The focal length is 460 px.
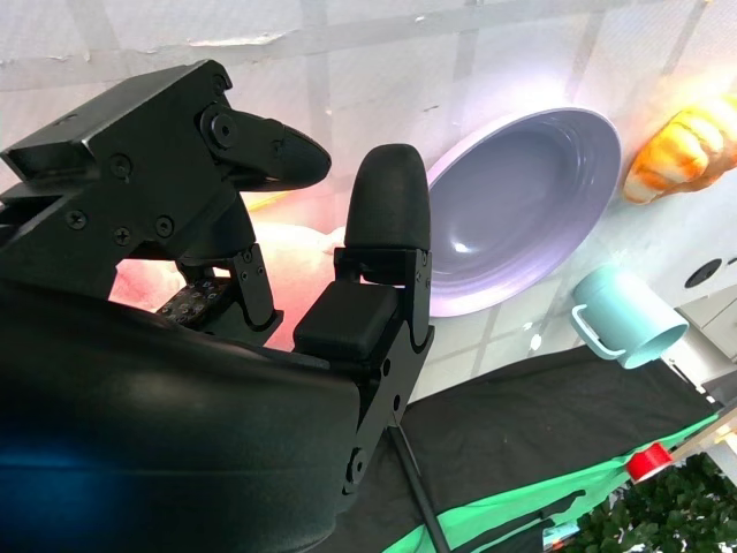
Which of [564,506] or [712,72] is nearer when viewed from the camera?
[712,72]

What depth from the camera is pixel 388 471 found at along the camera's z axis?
77.9 centimetres

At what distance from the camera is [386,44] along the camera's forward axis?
22.5 cm

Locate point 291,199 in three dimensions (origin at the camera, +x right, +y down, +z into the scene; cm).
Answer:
(-4.8, -4.8, 27.2)

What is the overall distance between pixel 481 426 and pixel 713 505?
362.5 centimetres

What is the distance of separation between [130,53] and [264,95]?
0.192 feet

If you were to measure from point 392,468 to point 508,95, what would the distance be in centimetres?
66.8

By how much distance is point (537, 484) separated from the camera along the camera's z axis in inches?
32.12

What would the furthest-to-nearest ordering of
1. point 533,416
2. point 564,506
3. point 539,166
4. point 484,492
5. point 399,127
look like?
point 564,506 → point 533,416 → point 484,492 → point 539,166 → point 399,127

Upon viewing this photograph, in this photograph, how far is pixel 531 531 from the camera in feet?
3.545

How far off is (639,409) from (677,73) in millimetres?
858

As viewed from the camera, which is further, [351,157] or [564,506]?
[564,506]

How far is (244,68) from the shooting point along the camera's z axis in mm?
205

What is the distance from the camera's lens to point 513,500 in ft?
2.671

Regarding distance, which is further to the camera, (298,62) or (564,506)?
(564,506)

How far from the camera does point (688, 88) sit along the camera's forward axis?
0.345 metres

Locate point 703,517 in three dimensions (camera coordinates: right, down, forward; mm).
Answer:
(2453, 1764, 3324)

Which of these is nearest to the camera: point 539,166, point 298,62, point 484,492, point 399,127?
point 298,62

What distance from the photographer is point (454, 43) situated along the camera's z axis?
0.788ft

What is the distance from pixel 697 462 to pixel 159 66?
4.295 meters

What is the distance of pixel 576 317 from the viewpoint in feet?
1.596

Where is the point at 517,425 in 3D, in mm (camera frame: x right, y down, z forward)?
(283, 283, 877)

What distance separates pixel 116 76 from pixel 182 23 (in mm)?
35
